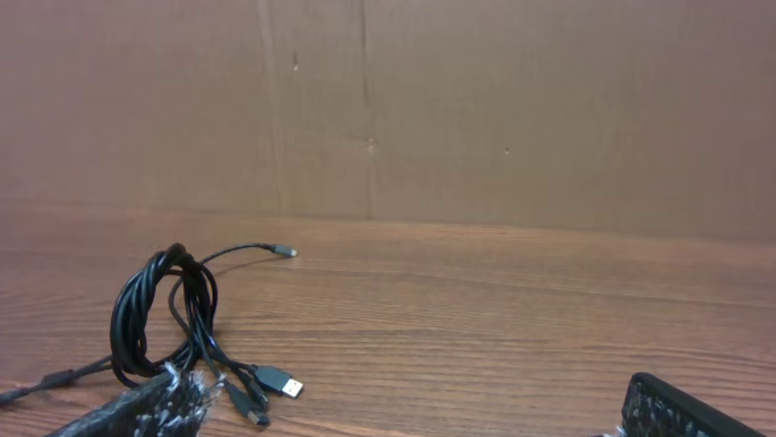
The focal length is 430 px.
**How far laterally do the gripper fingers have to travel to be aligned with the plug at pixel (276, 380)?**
0.114 m left

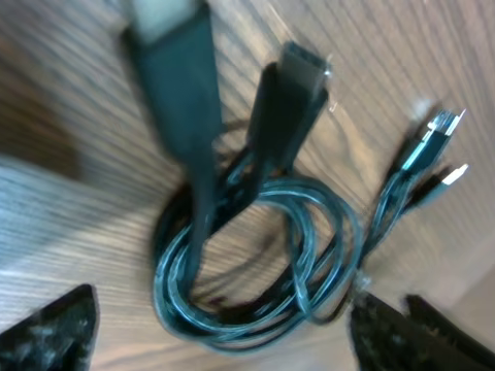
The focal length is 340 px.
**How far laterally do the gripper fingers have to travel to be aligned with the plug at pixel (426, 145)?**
0.125 m right

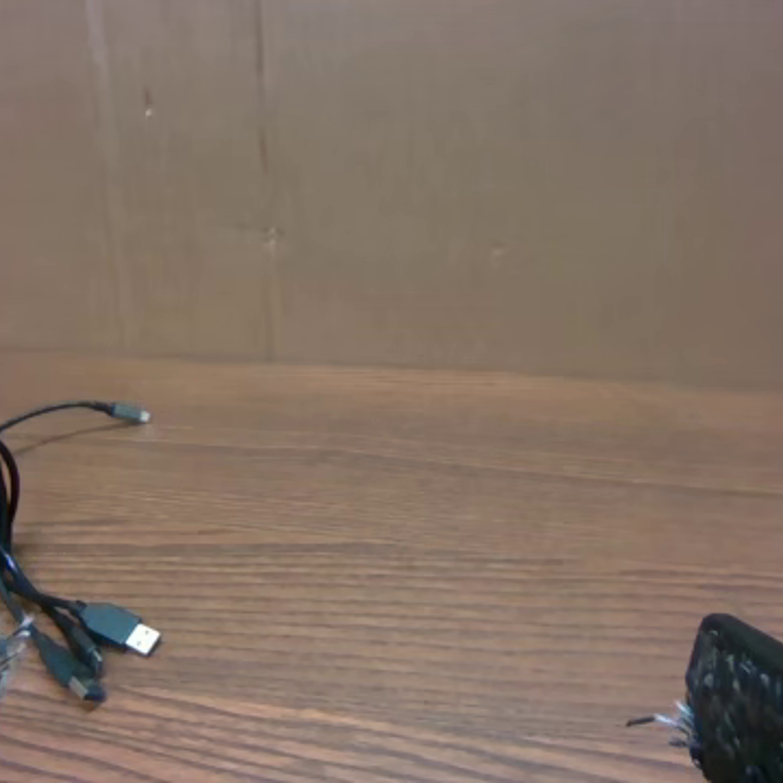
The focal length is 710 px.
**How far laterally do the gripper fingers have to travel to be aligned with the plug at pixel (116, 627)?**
0.114 m left

